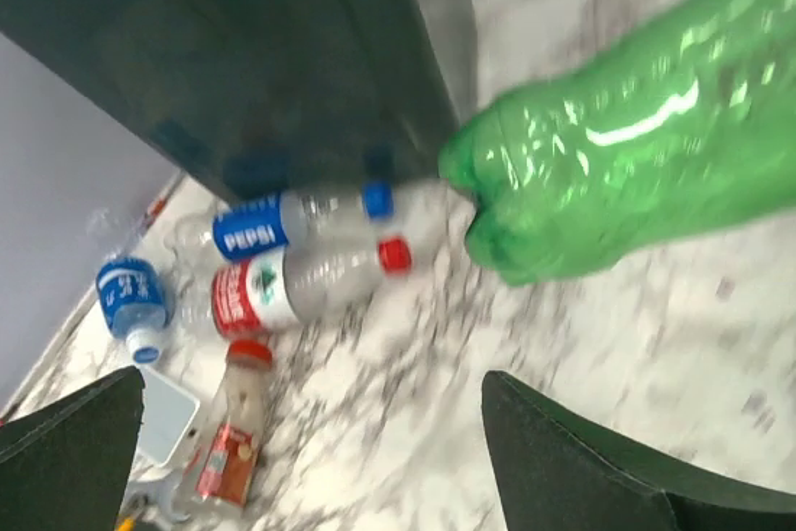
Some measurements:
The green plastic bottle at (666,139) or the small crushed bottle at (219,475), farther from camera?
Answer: The small crushed bottle.
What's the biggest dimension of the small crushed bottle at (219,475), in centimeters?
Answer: 14.3 cm.
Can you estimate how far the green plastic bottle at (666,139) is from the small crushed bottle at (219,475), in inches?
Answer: 15.0 in.
